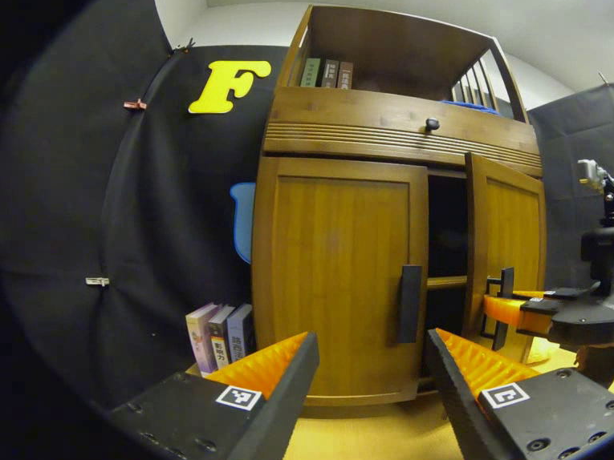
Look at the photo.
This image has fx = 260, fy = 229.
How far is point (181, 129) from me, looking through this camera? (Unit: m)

Roughly 0.822 m from the viewpoint.

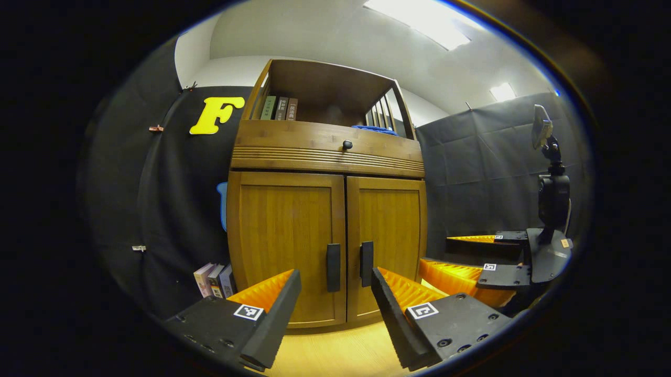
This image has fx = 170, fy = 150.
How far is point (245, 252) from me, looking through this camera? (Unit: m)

Roughly 0.326 m from the viewpoint.

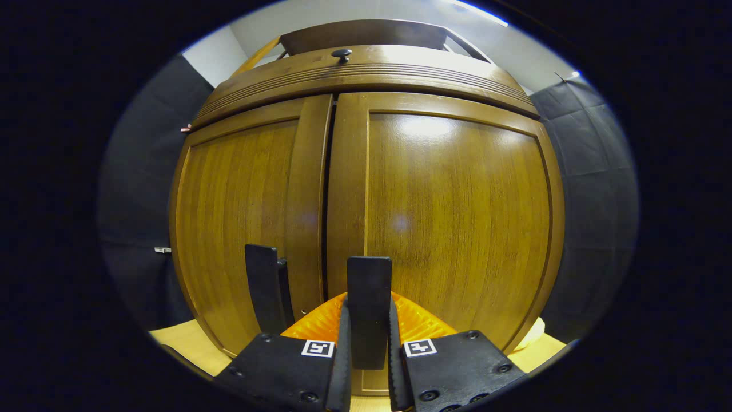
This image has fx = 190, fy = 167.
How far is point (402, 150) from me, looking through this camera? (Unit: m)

Roughly 0.148 m from the viewpoint.

